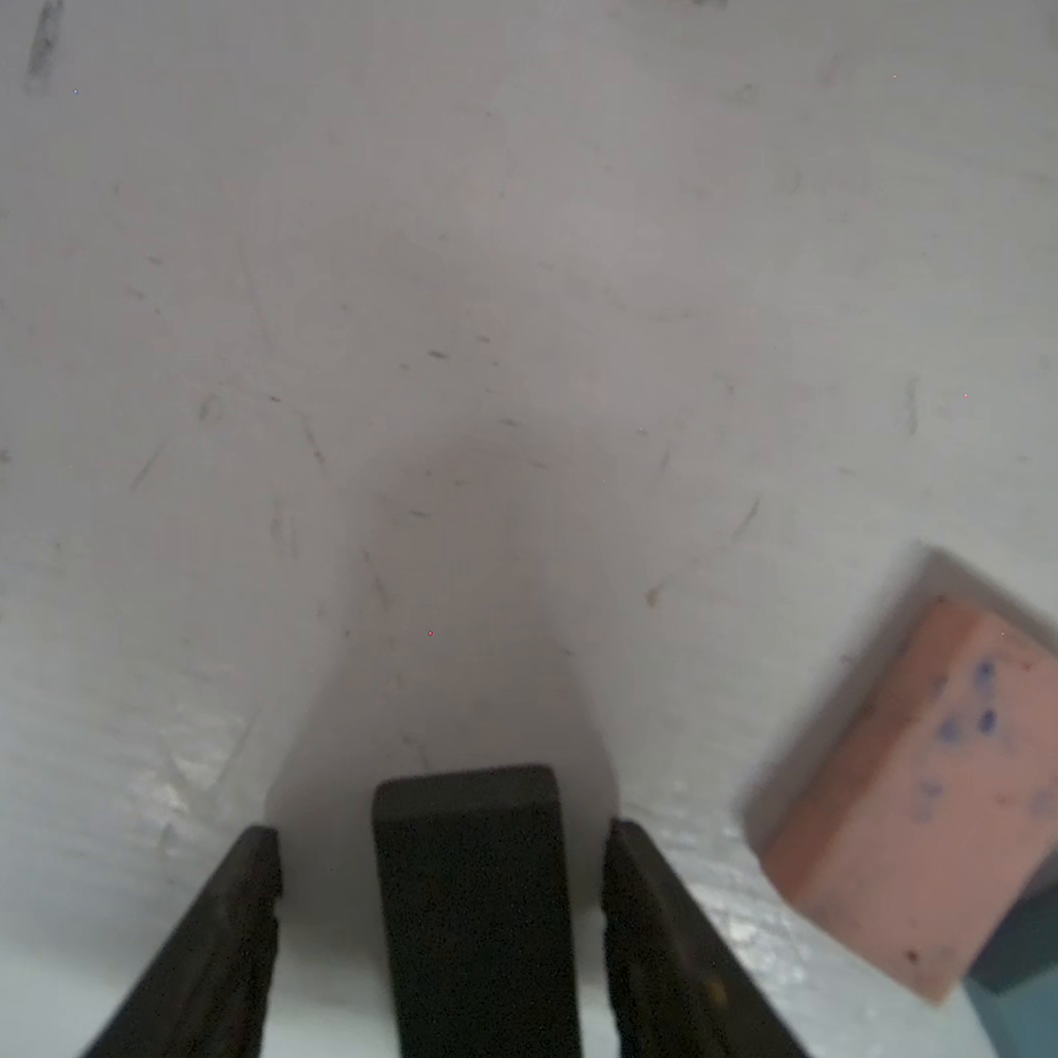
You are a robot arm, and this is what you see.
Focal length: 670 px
Question: How long is the pink eraser physically?
Answer: 42 millimetres

Question: depth of the pink eraser
Answer: 83 millimetres

